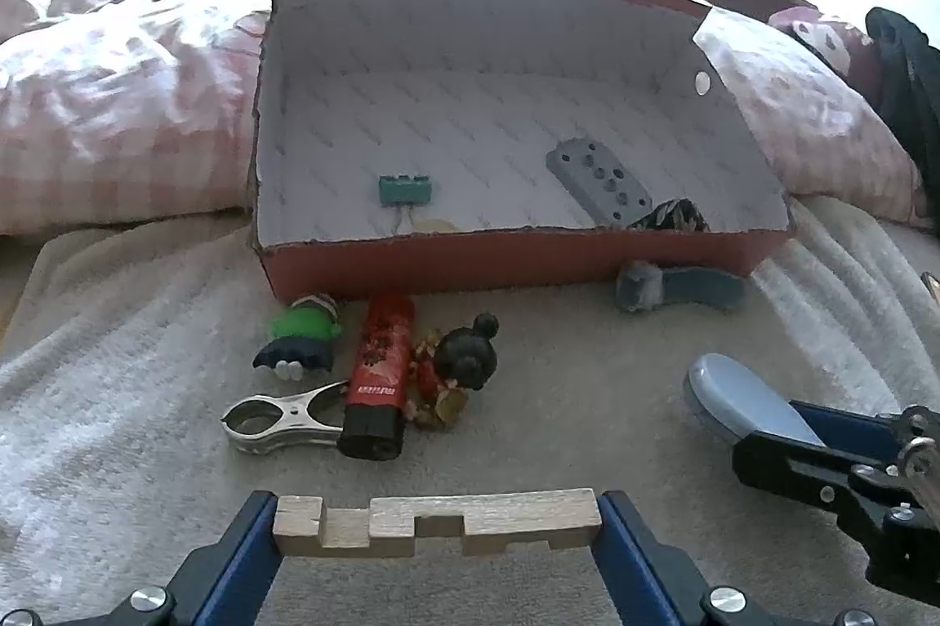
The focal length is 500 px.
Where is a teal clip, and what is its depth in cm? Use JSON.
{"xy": [405, 191], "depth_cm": 23.7}
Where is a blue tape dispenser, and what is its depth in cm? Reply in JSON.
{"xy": [732, 397], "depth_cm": 15.1}
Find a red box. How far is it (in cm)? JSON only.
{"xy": [507, 267], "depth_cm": 21.3}
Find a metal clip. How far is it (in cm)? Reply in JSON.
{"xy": [281, 418], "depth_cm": 17.0}
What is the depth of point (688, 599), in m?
0.072
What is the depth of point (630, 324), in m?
0.223
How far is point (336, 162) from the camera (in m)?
0.248
